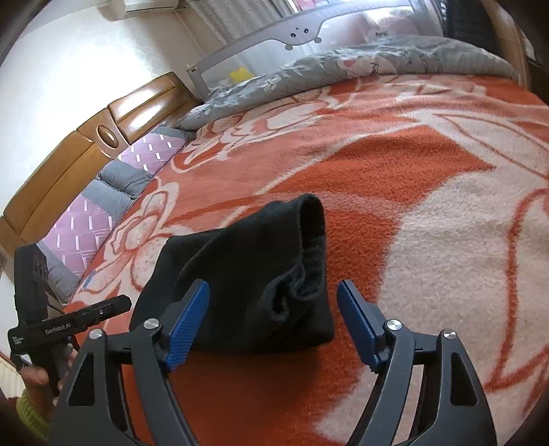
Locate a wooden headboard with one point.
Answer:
(69, 161)

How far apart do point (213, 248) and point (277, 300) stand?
0.093 metres

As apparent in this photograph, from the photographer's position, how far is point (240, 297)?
6.32 inches

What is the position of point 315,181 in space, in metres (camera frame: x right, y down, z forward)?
(0.068, -0.071, 0.324)

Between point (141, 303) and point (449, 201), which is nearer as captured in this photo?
point (449, 201)

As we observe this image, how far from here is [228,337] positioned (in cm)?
15.2

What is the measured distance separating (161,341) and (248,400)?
14.3 centimetres

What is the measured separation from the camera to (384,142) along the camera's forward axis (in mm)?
305

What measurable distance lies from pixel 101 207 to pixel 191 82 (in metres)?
1.414

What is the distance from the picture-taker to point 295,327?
0.140 meters

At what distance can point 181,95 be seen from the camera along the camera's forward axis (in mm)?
1402

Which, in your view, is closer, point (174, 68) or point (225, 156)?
point (225, 156)

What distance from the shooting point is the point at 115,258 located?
1.772 feet

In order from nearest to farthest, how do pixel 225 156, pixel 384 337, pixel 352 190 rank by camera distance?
pixel 384 337 < pixel 352 190 < pixel 225 156

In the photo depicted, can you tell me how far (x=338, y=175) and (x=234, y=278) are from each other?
0.748 ft

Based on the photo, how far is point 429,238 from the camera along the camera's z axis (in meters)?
0.173

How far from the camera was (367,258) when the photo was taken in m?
0.199

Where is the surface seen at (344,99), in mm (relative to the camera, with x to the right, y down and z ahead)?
(227, -398, 547)
